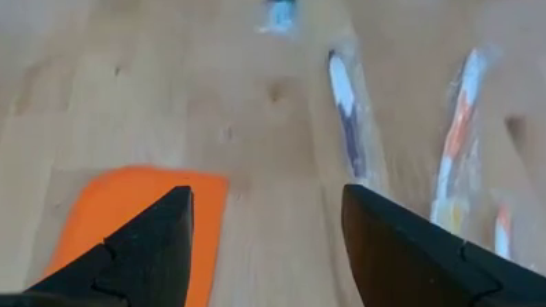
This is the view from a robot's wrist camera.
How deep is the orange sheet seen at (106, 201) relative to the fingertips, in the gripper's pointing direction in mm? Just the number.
164
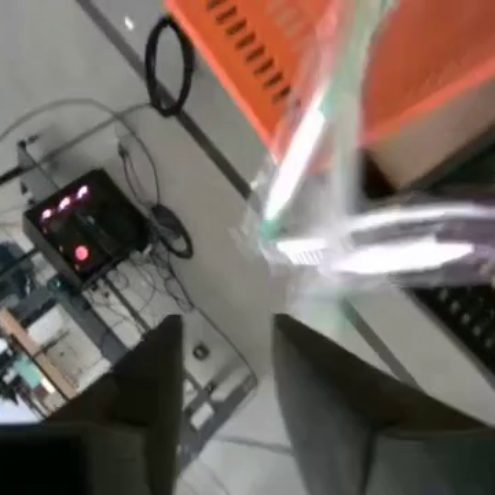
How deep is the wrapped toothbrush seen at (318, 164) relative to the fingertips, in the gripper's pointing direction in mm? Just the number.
65
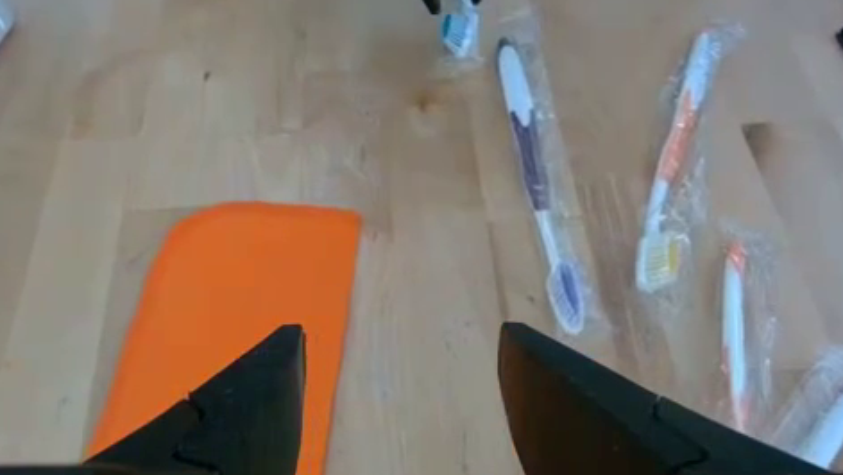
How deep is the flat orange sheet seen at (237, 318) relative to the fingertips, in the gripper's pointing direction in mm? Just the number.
145
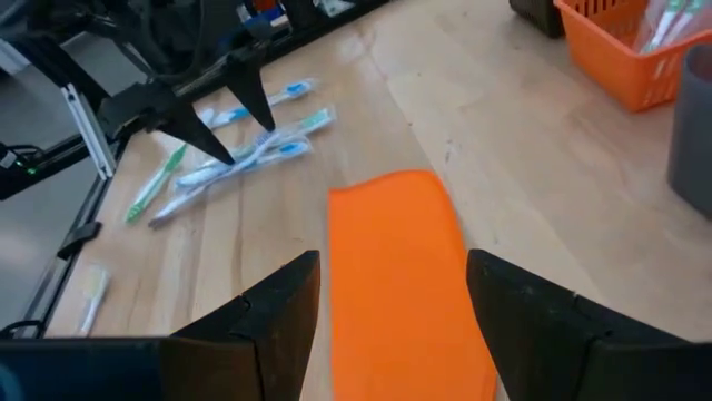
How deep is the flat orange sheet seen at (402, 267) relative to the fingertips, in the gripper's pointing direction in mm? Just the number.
123
